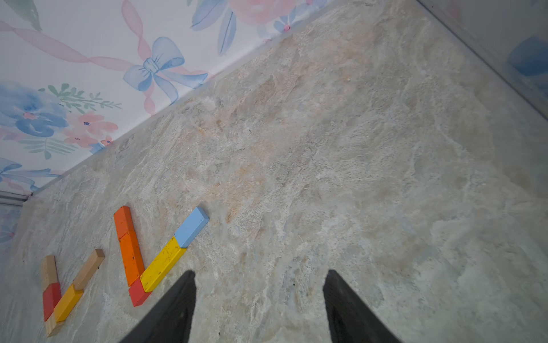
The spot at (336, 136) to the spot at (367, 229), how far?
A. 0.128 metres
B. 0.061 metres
A
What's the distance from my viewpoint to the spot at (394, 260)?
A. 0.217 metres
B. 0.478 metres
A
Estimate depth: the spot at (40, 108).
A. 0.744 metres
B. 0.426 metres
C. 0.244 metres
B
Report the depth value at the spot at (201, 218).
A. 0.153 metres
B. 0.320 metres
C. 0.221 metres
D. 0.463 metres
B
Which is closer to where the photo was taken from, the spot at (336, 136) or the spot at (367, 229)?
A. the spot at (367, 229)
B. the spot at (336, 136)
A
